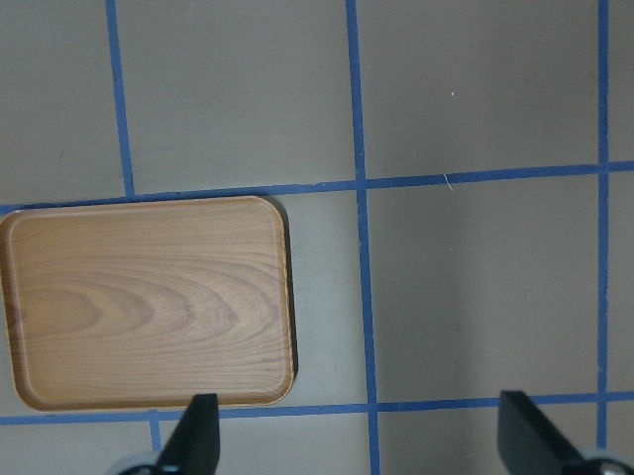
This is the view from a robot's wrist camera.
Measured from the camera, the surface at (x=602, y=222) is 467 mm away.
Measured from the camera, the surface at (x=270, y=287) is 490 mm away.
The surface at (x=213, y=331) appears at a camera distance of 498 mm.
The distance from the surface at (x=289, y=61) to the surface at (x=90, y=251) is 292 mm.
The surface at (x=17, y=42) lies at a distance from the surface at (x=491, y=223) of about 527 mm.
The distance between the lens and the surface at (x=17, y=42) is 476 mm.
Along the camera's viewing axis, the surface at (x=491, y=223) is 473 mm out.
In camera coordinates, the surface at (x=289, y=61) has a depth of 466 mm.
